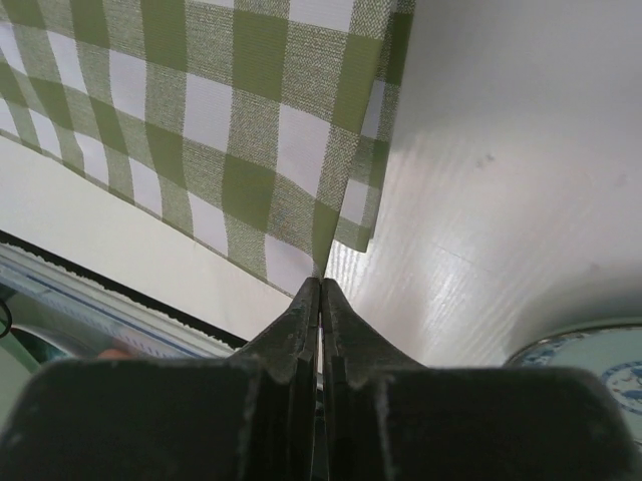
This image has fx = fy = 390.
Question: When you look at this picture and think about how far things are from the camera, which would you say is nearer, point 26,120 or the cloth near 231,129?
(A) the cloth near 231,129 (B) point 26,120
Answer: A

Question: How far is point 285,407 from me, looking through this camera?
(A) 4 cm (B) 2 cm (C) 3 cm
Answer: A

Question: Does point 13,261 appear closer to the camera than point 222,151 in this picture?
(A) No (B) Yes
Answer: A

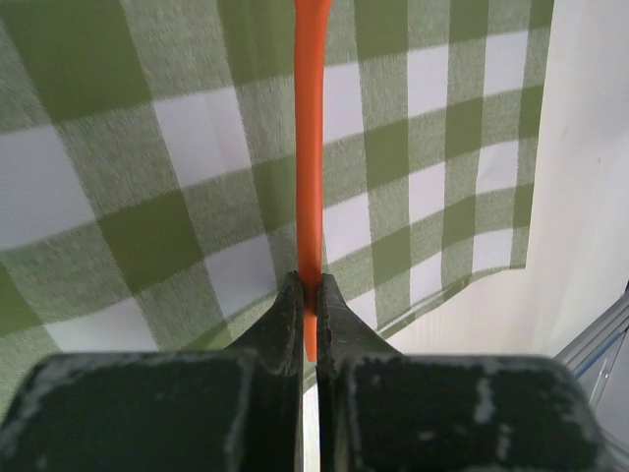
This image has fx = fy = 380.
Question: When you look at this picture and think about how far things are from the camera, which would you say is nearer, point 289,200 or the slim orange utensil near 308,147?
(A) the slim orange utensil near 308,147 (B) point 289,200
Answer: A

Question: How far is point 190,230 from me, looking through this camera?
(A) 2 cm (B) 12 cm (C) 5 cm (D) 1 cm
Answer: B

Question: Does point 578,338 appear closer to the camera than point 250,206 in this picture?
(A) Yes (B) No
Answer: B

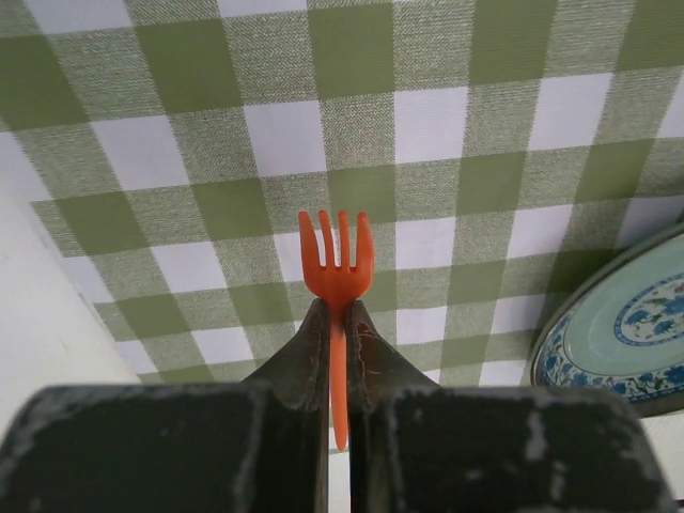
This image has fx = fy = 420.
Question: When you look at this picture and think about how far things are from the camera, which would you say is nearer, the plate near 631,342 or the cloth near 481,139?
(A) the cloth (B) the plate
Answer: A

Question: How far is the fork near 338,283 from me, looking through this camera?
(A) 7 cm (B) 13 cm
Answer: B

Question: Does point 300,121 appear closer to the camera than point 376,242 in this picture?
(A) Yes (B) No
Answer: A

